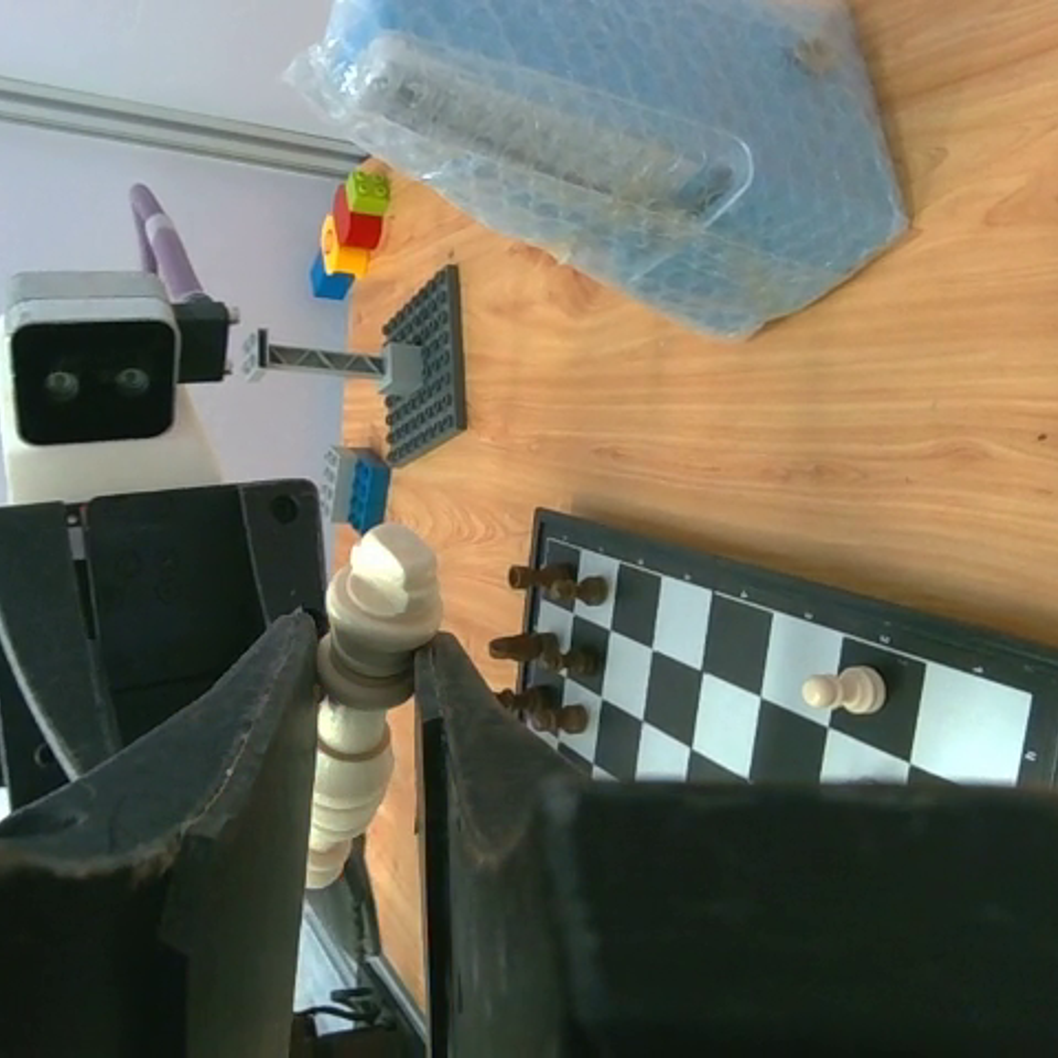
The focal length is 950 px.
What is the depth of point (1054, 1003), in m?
0.029
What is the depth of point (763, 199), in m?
0.337
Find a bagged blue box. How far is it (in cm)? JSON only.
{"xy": [627, 133], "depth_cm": 32.1}
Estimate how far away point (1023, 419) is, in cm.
30.7
